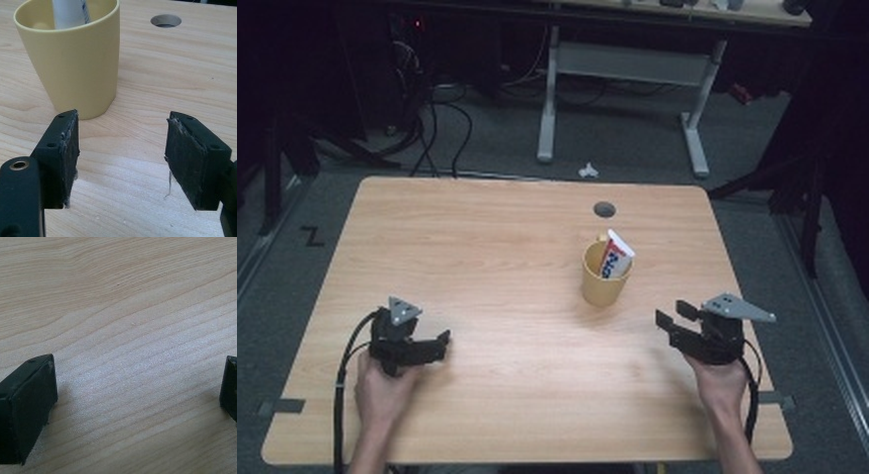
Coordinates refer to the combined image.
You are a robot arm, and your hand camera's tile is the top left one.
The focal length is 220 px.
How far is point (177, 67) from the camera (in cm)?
27.3
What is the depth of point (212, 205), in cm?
7.7
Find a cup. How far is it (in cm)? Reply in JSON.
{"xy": [71, 56], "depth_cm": 16.4}
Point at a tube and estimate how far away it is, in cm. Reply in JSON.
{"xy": [70, 12], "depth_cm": 14.9}
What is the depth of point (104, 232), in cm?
15.6
